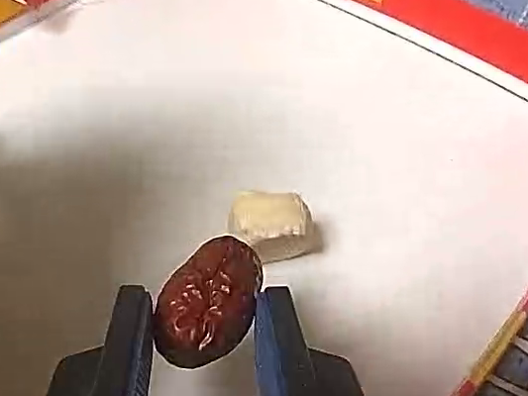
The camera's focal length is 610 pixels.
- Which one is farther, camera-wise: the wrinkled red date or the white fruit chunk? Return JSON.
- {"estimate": "white fruit chunk"}
